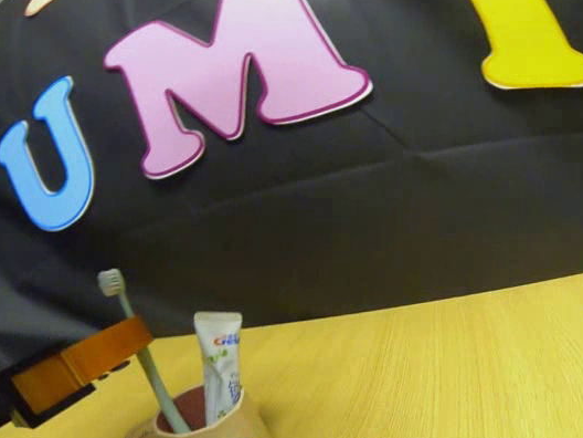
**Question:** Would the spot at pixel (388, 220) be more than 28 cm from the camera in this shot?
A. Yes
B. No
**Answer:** A

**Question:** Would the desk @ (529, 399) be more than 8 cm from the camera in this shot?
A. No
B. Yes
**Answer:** B

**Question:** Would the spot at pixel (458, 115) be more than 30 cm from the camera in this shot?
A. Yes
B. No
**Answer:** A

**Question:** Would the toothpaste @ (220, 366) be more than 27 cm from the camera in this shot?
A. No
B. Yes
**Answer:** A

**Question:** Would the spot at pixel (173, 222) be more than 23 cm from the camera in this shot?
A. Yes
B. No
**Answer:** A

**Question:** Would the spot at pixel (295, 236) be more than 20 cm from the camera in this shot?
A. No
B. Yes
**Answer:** B

